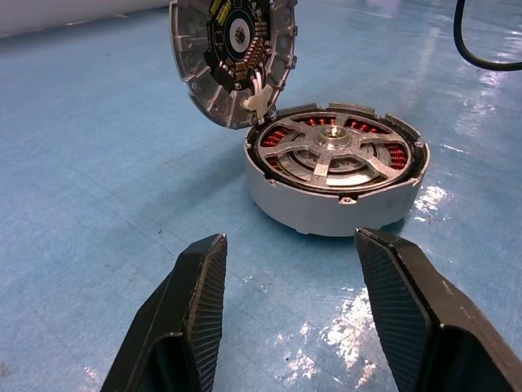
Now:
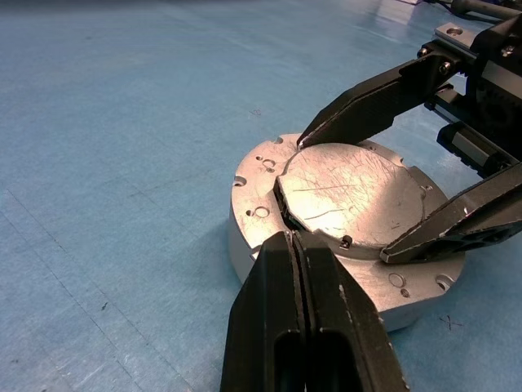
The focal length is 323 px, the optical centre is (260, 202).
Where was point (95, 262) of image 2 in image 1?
[148, 206]
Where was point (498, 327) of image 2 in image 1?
[468, 220]
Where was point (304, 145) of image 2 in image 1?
moved
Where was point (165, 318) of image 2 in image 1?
[206, 235]
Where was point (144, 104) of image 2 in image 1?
[164, 98]
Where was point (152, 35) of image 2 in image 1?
[161, 45]
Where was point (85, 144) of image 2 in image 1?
[123, 132]
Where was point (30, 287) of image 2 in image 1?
[105, 225]
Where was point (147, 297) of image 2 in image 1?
[190, 224]
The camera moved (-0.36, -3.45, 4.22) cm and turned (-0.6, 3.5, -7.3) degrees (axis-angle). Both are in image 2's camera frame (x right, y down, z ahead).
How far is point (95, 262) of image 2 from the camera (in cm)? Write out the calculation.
Same point in image 1: (148, 206)
Lens distortion: small
With the camera's turn undone = (148, 206) rotated by (0.6, -3.5, 7.3) degrees = (126, 187)
Disparity in y = 187 - 262 = -75 px
Pixels from centre = 187 - 202 = -15 px
Depth = (focal length * move down - pixels from centre * move ahead) / disparity = (323 * (-3.45) - (-15) * 4.22) / (-75) = (-1114.35 - (-63.3)) / (-75) = -1051.05 / (-75) = 14.0 cm
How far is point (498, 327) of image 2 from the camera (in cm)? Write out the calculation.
Same point in image 1: (468, 220)
Lens distortion: small
With the camera's turn undone = (468, 220) rotated by (0.6, -3.5, 7.3) degrees = (437, 240)
Disparity in y = 240 - 327 = -87 px
Pixels from centre = 240 - 202 = 38 px
Depth = (focal length * move down - pixels from centre * move ahead) / disparity = (323 * (-3.45) - 38 * 4.22) / (-87) = (-1114.35 - 160.36) / (-87) = -1274.71 / (-87) = 14.7 cm
